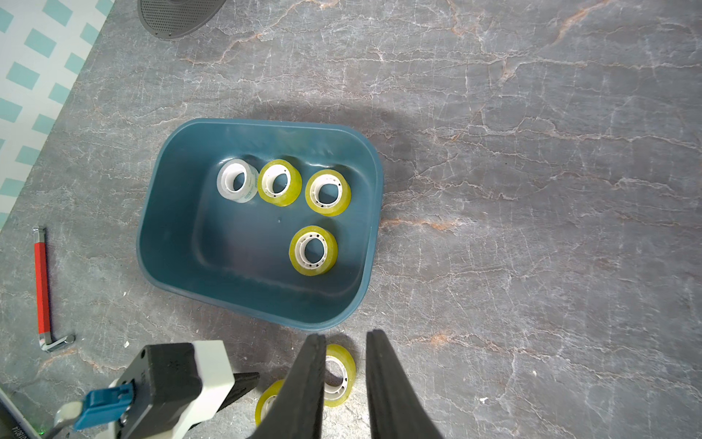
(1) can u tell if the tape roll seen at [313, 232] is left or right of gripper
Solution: left
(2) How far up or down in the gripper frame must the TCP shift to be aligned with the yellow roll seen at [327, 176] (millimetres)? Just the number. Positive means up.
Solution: 3
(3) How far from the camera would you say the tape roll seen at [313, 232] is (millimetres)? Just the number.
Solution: 258
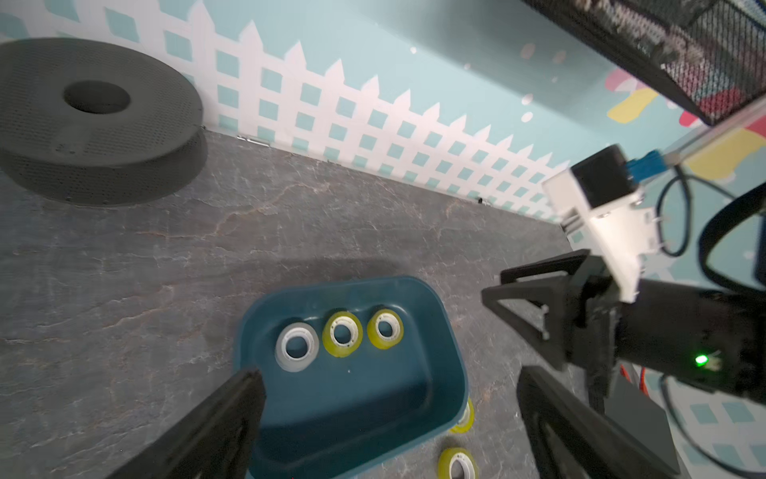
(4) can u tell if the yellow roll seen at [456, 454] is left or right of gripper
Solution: right
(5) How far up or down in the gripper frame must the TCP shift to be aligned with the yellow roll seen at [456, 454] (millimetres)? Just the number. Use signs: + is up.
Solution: -274
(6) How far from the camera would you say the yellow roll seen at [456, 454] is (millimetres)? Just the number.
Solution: 316
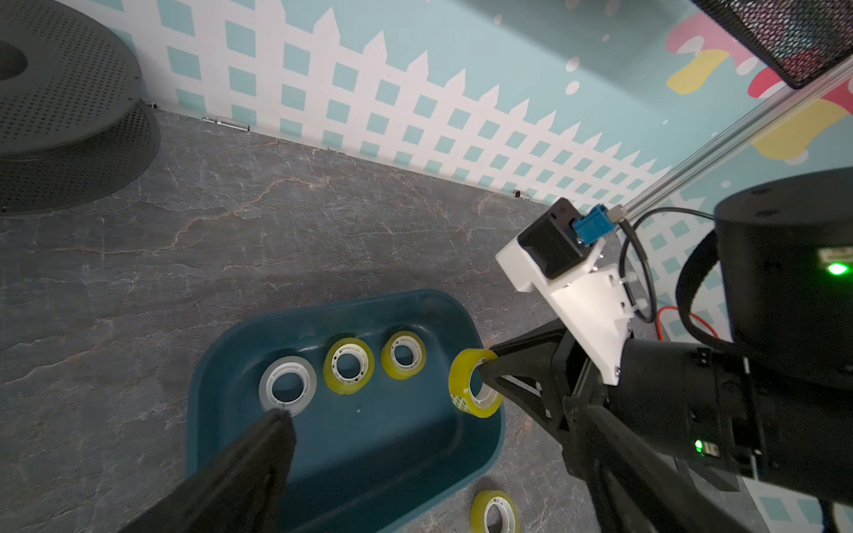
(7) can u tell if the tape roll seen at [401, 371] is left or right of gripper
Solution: left
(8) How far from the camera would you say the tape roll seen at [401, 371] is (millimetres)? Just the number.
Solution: 313
